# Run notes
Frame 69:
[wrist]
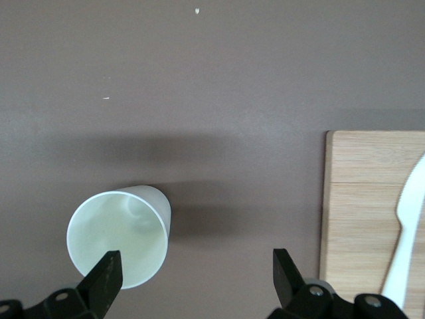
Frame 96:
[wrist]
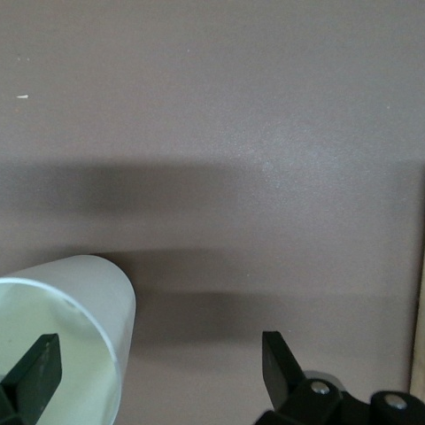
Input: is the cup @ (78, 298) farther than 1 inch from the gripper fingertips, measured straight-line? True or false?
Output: true
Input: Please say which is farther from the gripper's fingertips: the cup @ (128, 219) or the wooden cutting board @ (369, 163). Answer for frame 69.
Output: wooden cutting board
